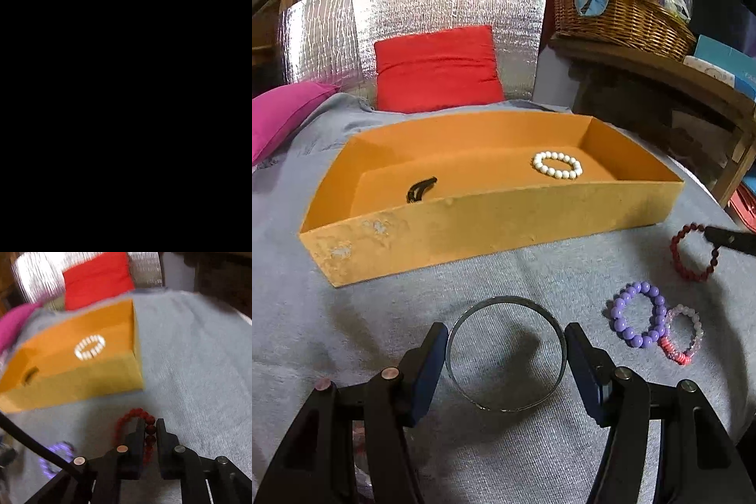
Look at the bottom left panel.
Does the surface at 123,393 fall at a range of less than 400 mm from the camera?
yes
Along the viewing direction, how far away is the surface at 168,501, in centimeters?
around 9.1 cm
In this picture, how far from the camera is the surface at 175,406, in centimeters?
around 15.7 cm
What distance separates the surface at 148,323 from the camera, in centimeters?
around 29.3 cm
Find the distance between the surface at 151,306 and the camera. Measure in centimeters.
around 36.1 cm
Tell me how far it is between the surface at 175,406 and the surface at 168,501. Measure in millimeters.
around 112 mm
